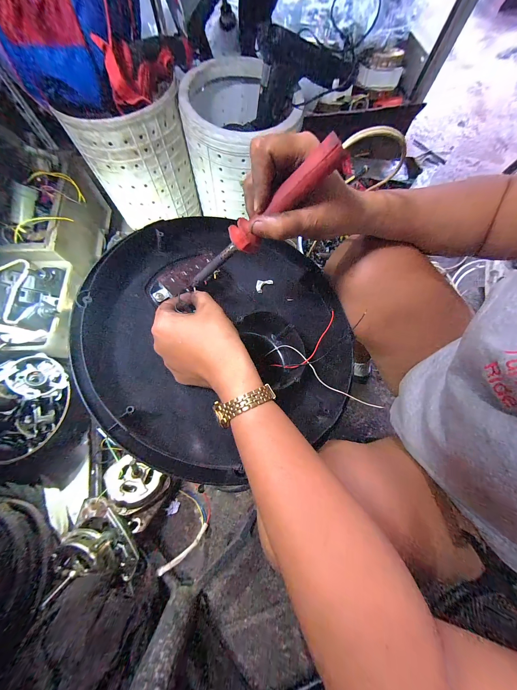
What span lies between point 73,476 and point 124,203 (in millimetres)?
689

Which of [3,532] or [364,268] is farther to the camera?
[3,532]

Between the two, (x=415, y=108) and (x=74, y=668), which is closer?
(x=74, y=668)

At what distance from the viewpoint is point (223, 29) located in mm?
585

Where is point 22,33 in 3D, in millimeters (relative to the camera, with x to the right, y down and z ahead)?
(-366, -481, 355)

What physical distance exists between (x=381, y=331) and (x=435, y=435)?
0.463ft

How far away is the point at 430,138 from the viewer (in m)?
1.063

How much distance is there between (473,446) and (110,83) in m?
0.769

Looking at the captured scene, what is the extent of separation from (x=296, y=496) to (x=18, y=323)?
2.116ft

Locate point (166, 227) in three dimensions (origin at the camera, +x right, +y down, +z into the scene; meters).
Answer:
(-0.118, -0.150, 0.293)

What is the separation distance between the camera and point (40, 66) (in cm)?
38.6

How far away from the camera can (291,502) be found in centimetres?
15.4

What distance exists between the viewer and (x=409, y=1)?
616mm

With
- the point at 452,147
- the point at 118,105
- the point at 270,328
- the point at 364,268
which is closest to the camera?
the point at 364,268

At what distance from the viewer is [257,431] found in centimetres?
17.1

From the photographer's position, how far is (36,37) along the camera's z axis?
0.361m

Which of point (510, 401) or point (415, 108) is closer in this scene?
point (510, 401)

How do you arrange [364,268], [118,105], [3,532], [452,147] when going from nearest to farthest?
[364,268], [3,532], [118,105], [452,147]

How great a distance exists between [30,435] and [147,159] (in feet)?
2.164

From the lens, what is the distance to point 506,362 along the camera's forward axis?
0.602 feet

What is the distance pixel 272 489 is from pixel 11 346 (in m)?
0.602

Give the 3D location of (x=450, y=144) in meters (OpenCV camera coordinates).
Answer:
(0.886, -0.925, 1.058)

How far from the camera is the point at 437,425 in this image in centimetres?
25.1
